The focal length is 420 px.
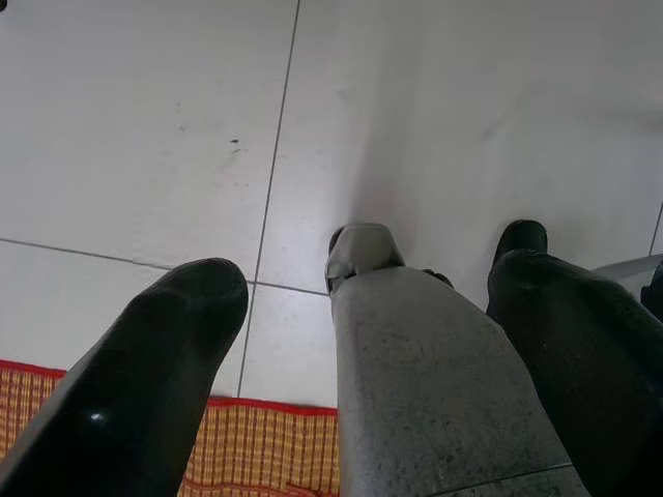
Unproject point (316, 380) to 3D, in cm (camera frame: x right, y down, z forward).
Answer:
(-3.1, 20.7, 64.7)

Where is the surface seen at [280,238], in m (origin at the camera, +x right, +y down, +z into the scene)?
(-0.084, -0.011, 0.627)

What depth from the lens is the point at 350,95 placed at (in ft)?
1.972

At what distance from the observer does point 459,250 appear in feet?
2.063

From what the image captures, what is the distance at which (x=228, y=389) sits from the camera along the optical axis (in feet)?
2.158

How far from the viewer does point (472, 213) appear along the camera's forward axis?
24.48 inches

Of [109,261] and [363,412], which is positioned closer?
[363,412]

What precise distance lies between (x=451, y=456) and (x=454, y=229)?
55.7cm

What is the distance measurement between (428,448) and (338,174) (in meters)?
0.542

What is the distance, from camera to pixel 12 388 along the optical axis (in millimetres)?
664

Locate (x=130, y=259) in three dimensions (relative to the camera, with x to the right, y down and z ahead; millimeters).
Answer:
(-312, 20, 634)

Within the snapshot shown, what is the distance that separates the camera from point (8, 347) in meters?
0.651

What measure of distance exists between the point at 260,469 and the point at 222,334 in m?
0.679

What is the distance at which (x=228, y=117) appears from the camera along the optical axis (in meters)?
0.606

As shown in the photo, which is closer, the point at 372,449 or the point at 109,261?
the point at 372,449

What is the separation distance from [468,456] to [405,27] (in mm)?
611

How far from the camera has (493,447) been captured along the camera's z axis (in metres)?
0.093

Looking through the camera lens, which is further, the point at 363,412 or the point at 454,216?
the point at 454,216

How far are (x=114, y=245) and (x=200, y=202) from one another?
0.150 meters

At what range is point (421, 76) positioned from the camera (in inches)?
23.47

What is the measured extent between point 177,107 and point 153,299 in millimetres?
603
